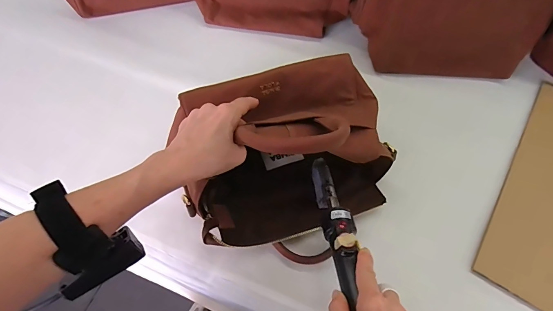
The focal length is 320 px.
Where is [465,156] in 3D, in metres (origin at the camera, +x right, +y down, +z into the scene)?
(0.288, 0.001, 0.494)

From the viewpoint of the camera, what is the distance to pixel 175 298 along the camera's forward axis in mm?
1235

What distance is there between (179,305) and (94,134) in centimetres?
86.4

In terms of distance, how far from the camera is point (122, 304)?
1.18 metres

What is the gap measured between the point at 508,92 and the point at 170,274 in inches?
24.08

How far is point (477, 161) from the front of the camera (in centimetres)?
48.6

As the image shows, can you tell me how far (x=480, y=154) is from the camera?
488mm

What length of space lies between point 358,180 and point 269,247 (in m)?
0.16

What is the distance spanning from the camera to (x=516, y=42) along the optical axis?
53.1 cm

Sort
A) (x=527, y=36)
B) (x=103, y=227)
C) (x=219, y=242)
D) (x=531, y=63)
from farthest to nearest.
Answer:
(x=531, y=63), (x=527, y=36), (x=219, y=242), (x=103, y=227)

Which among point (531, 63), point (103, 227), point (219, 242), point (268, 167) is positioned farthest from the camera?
point (531, 63)

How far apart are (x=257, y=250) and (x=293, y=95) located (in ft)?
0.69

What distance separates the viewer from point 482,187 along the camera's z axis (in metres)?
0.48

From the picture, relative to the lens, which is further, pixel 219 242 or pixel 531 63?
pixel 531 63

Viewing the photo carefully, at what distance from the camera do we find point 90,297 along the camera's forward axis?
1140mm

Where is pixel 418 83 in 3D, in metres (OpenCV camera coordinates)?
(0.250, -0.126, 0.570)

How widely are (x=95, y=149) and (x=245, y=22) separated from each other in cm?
37.8

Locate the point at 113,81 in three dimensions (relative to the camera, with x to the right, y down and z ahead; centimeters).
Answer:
(-32.4, -14.8, 64.7)

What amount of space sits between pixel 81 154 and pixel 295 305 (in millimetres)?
475

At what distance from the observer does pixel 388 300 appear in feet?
0.91

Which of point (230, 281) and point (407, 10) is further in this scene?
point (407, 10)

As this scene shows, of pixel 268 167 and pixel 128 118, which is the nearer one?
pixel 268 167

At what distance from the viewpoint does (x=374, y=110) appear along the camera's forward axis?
44.8 centimetres
